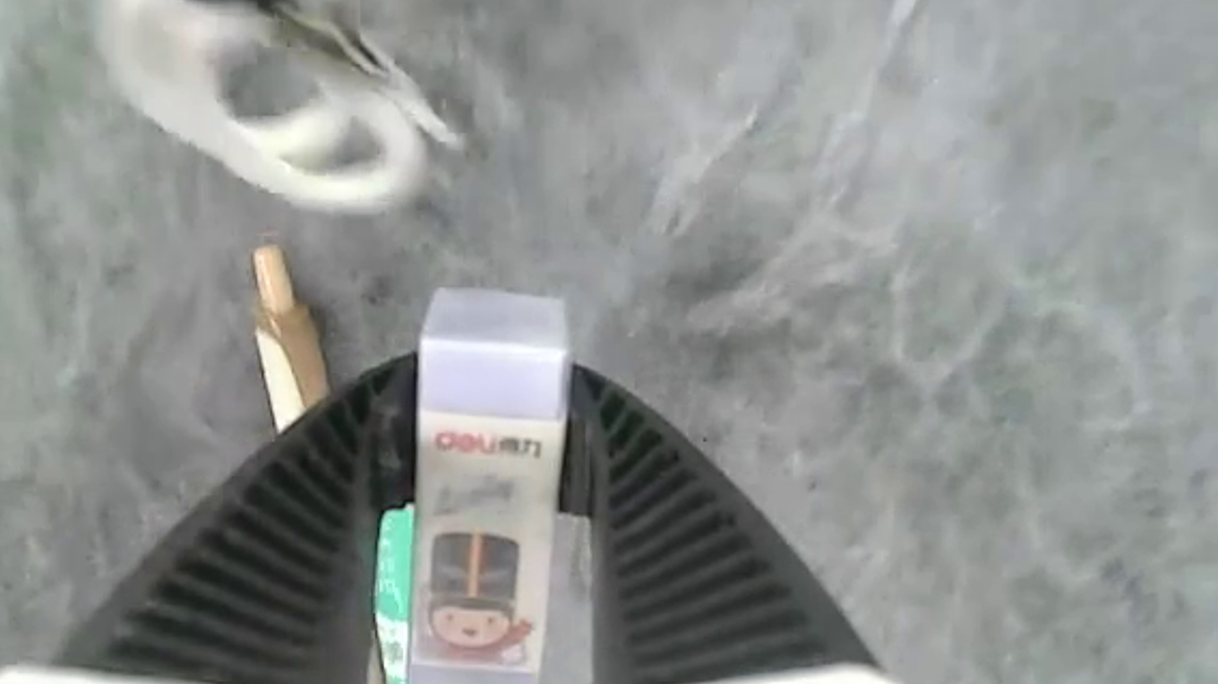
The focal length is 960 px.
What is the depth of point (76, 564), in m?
0.194
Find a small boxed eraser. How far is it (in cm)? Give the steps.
Location: (485, 526)
Edges: (417, 517), (553, 531)
Size in pixels = sqrt((553 - 417)**2 + (531 - 517)**2) = 137 px
Physical size ~ 1.7 cm
Distance = focal length * physical size / size in pixels = 960 * 1.7 / 137 = 11.9 cm
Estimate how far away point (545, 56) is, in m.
0.187
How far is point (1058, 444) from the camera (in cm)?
19.6
